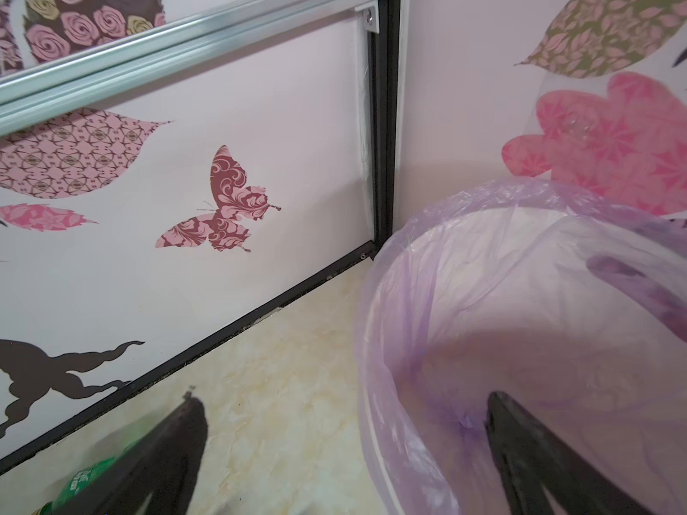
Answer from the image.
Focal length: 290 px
[request] So how much further back is the surface at <357, 444> than the surface at <597, 381>, then? Round it. Use a full sentence.
[reply] The camera's distance to the surface at <357, 444> is greater than its distance to the surface at <597, 381> by 12 cm.
[request] Could you estimate how far the surface at <590, 120> is from the camera? Round it. Use a full sentence.
[reply] Measured from the camera, the surface at <590, 120> is 21 cm away.
[request] In this picture, how far from the camera is the surface at <297, 303>? Round it. Tell me briefly.
[reply] The depth of the surface at <297, 303> is 57 cm.
